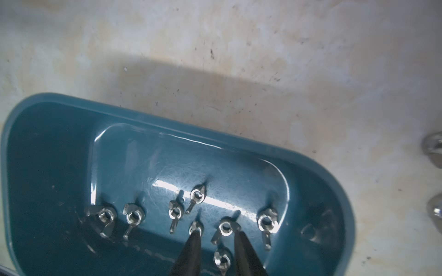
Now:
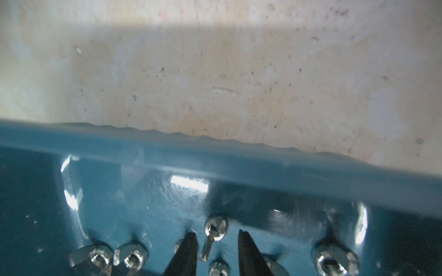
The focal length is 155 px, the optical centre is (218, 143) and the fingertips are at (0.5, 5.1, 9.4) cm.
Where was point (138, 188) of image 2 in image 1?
[147, 163]
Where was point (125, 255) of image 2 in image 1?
[130, 212]
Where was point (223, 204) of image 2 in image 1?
[205, 177]
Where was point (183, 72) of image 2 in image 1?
[190, 94]
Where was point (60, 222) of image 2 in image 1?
[83, 183]
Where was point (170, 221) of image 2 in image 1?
[166, 190]
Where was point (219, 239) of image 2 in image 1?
[199, 203]
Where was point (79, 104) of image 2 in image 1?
[117, 101]
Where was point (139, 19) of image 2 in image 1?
[168, 59]
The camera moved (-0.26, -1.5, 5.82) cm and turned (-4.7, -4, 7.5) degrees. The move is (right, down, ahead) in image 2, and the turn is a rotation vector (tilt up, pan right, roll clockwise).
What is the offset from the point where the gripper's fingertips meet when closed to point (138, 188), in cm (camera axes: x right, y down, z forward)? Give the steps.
Same point in image 1: (147, 163)
Lens distortion: small
Without the rotation = (147, 163) rotated by (4.7, 4, -7.5) degrees = (163, 158)
Shift in y = 158 - 188 = -30 px
Pixels from centre = 158 - 143 = 15 px
Depth = (focal length · move down - pixels from centre · move ahead) / shift = (155 · (-1.5) - 15 · 5.82) / (-30) = (-232.5 - 87.3) / (-30) = -319.8 / (-30) = 10.7 cm
Right of the camera ≈ -5.5 cm
Down from the camera ≈ 2.9 cm
From the fingertips = (right, down, depth) - fingertips = (-5.5, 2.9, 10.7) - (0.5, 5.1, 9.4) = (-6.0, -2.2, 1.3) cm
Is that point where the fingertips would close? no
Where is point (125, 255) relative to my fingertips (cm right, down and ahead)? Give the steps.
Same point in image 1: (130, 212)
Lens distortion: small
Without the rotation = (130, 212) rotated by (4.7, 4, -7.5) degrees = (155, 205)
Shift in y = 205 - 255 = -50 px
Pixels from centre = 205 - 143 = 62 px
Depth = (focal length · move down - pixels from centre · move ahead) / shift = (155 · (-1.5) - 62 · 5.82) / (-50) = (-232.5 - 360.84) / (-50) = -593.34 / (-50) = 11.9 cm
Right of the camera ≈ -7.1 cm
Down from the camera ≈ 8.1 cm
From the fingertips = (right, down, depth) - fingertips = (-7.1, 8.1, 11.9) - (0.5, 5.1, 9.4) = (-7.6, 3.0, 2.5) cm
Is that point where the fingertips would close? no
